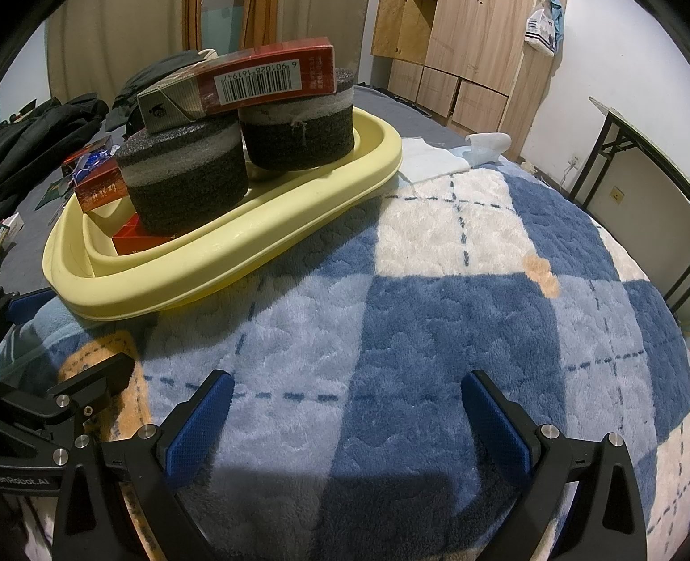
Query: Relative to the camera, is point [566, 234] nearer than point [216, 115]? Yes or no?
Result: No
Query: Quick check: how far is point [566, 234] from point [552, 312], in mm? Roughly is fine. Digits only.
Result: 91
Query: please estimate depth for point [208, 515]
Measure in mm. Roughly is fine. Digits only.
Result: 64
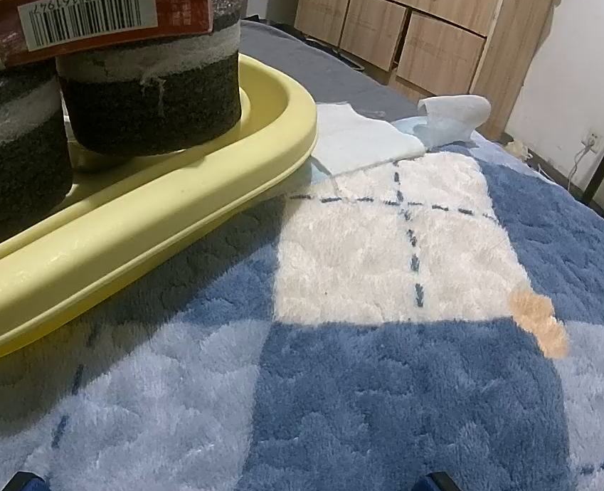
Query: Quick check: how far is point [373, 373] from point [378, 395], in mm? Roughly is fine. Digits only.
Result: 7
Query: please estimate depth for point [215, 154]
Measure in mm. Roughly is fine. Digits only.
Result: 150
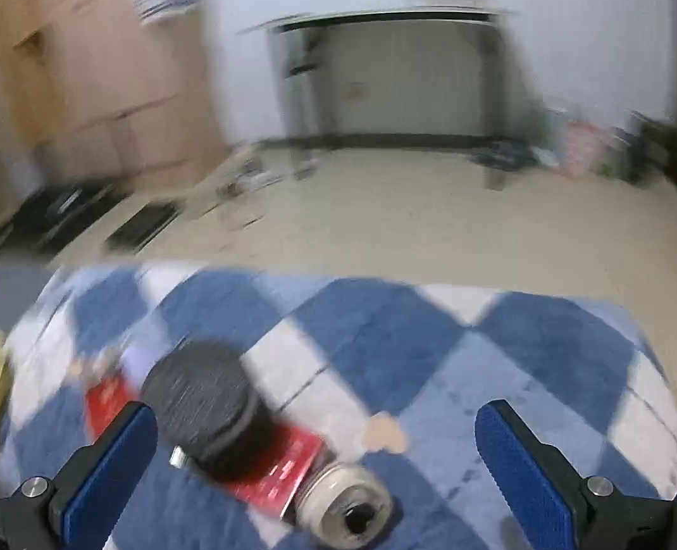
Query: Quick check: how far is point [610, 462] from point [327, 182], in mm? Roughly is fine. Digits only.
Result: 1680
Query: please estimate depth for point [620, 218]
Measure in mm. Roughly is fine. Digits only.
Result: 1372
